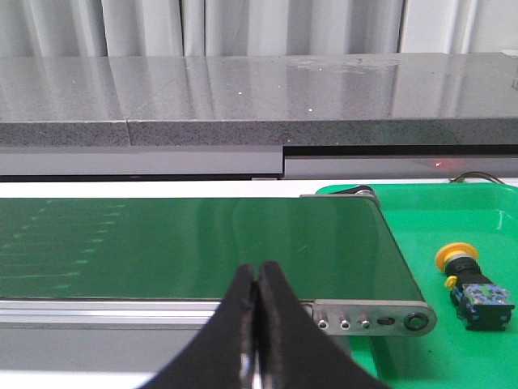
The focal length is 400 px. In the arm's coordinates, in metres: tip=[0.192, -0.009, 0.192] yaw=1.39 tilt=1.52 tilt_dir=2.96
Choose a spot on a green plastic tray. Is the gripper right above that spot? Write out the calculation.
Green plastic tray: at (429, 216)
Where the gripper would land: below the image
Gap right in the image ≈ 0.201 m
Gap up in the image ≈ 0.344 m
Image right, in the arm's axes = (cos(yaw), sin(yaw)) = (cos(1.39), sin(1.39)) = (0.180, 0.984)
Image up, in the arm's axes = (-sin(yaw), cos(yaw)) = (-0.984, 0.180)
Move = gap right × image right + gap up × image up = 0.201 × (0.180, 0.984) + 0.344 × (-0.984, 0.180) = (-0.302, 0.260) m
New position = tip + move = (0.192, -0.009) + (-0.302, 0.260) = (-0.110, 0.251) m
Length of the move = √((-0.302)² + 0.260²) = 0.399 m
Lined up (within 0.02 m)? 0.399 ≥ 0.02, so no
